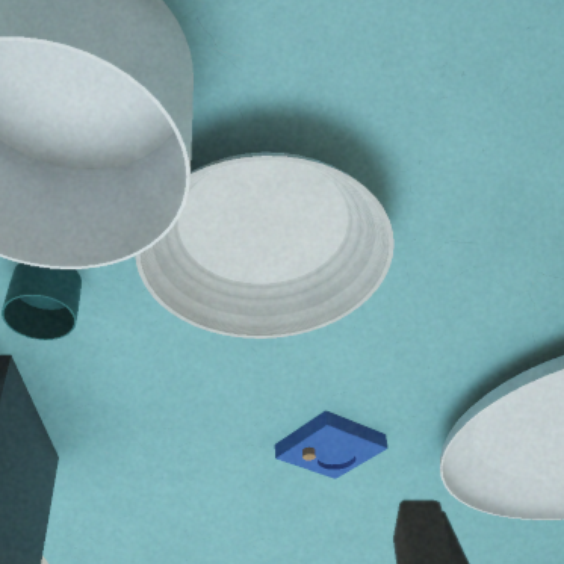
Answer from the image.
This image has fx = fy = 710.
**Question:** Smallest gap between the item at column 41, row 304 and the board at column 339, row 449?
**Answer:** About 8.3 inches.

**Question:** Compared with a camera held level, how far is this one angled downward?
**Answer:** About 42 deg.

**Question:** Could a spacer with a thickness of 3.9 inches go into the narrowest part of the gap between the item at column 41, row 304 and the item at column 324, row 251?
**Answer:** No.

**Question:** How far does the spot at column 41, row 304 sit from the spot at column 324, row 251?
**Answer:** About 6.6 inches.

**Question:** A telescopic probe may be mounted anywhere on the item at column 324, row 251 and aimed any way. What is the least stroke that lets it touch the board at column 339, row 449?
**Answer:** About 5.3 inches.

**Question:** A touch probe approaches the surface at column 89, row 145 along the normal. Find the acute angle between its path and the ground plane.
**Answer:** About 90 deg.

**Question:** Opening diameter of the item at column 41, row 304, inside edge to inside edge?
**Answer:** About 1.5 inches.

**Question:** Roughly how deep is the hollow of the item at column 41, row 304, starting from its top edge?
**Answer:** About 0.9 inches.

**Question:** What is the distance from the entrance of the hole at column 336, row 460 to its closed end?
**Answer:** About 0.2 inches.

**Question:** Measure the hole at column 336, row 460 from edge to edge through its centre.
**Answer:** About 1.2 inches.

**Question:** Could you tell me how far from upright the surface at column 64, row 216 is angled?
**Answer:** About 1 deg.

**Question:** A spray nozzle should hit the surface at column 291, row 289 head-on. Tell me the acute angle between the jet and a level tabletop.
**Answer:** About 43 deg.

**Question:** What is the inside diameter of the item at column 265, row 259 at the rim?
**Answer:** About 5.0 inches.

